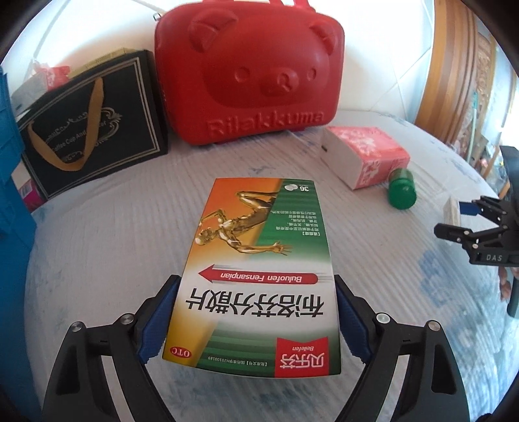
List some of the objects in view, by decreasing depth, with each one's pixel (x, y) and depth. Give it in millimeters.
1. pink and white box: [360, 157], 199 mm
2. green bottle: [402, 194], 198 mm

